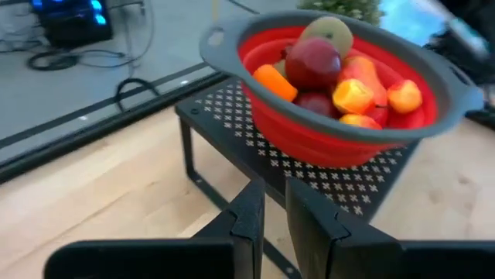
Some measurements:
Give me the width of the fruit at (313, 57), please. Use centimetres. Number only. 4.4
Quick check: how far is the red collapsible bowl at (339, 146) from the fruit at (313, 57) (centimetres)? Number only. 7.4
